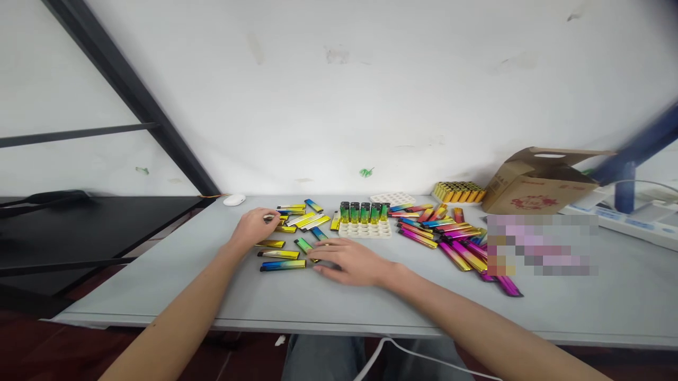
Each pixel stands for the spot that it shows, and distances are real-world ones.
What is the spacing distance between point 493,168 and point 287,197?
25.27 inches

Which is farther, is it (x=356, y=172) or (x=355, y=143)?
(x=356, y=172)

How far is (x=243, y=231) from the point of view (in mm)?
327

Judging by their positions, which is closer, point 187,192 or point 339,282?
point 339,282

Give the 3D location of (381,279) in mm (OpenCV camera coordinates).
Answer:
(58, 175, 254)

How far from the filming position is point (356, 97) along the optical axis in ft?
1.316

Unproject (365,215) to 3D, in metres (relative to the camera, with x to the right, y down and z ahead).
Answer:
(0.056, 0.078, 0.404)

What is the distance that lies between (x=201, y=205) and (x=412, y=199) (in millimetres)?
663

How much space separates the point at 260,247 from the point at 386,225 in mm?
288

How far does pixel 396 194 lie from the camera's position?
54.3 centimetres

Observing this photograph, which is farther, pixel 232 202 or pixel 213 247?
pixel 232 202

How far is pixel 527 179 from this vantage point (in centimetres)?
36.6

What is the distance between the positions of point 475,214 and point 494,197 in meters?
0.072

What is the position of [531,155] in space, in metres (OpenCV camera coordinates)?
(0.437, -0.109, 0.391)

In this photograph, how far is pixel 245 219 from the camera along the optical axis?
0.348 meters

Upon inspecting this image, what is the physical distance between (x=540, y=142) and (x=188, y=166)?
0.993 meters

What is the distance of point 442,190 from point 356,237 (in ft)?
1.029

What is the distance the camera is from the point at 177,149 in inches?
17.57

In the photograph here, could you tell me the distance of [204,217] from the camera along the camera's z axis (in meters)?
0.461

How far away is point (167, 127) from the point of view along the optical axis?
410 mm

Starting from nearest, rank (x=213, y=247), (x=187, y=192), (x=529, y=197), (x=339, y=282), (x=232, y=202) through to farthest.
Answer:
(x=339, y=282) → (x=213, y=247) → (x=529, y=197) → (x=232, y=202) → (x=187, y=192)

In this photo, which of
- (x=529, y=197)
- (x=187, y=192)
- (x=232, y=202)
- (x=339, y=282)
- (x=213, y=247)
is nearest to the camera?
(x=339, y=282)

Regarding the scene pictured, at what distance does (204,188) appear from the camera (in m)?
0.535
